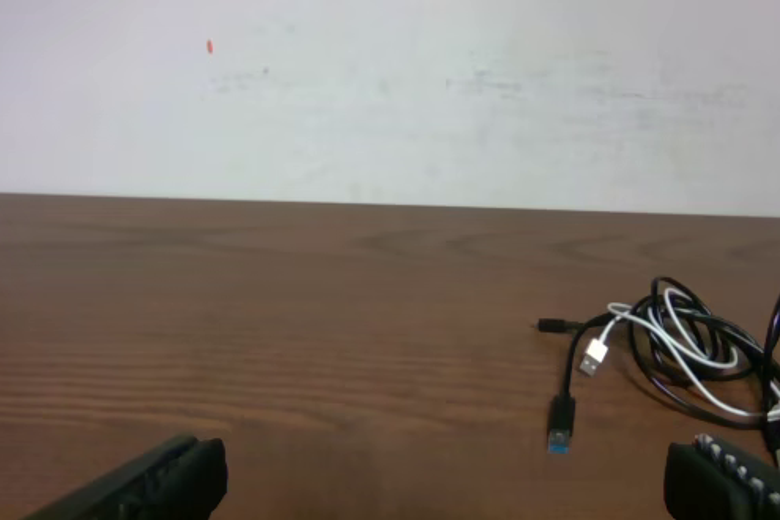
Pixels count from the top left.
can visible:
No.
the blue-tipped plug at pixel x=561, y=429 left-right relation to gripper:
Right.
